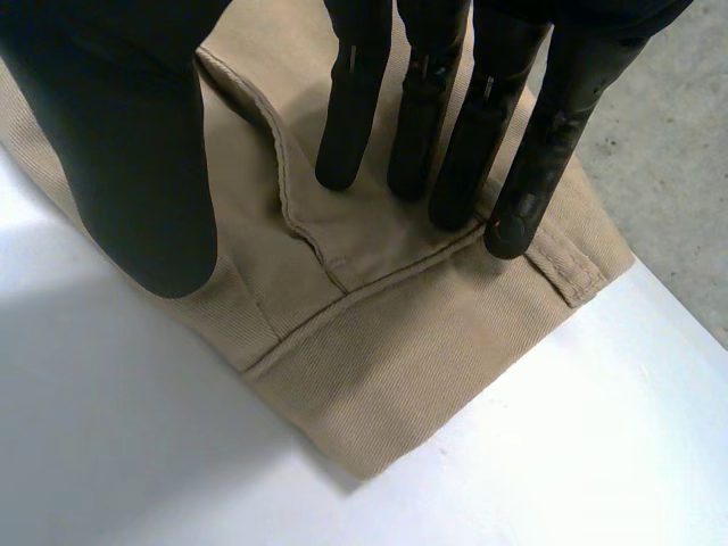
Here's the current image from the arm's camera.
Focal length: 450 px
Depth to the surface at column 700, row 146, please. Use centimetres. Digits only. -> 56.1
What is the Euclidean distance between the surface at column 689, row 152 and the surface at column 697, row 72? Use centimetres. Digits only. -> 9.6
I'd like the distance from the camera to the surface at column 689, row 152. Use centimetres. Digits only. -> 56.8
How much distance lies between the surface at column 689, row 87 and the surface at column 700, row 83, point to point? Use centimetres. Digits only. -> 1.0
